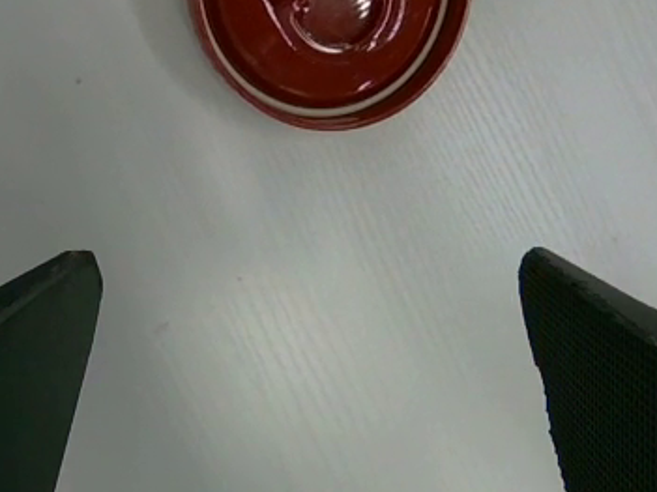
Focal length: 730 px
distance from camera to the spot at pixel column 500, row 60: 0.326 meters
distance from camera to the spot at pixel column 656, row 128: 0.347 meters
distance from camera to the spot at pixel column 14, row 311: 0.109 meters
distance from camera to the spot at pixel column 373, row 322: 0.328 meters
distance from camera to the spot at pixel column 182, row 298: 0.308 meters
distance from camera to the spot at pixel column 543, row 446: 0.353 meters
